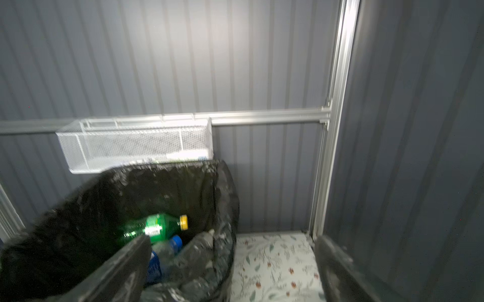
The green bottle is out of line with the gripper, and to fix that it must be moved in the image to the right.
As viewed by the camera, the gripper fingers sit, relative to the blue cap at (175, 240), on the right.
